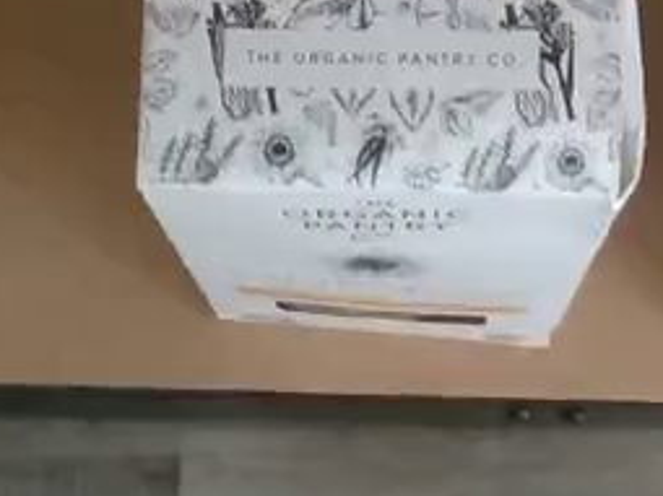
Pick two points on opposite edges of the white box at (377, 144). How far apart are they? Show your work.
Actual span ~ 12.3 cm
Opposite edges: (140, 131), (641, 159)
Span in pixels = sqrt((641 - 140)**2 + (159 - 131)**2) = 502 px
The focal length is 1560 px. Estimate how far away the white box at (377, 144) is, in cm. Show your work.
Distance from the camera = focal length * actual span / span in pixels = 1560 * 12.3 / 502 = 38.2 cm
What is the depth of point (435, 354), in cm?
55.9
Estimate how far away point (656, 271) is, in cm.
56.1
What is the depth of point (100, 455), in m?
0.632
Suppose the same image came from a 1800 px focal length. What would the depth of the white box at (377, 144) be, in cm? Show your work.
Distance from the camera = focal length * actual span / span in pixels = 1800 * 12.3 / 502 = 44.1 cm
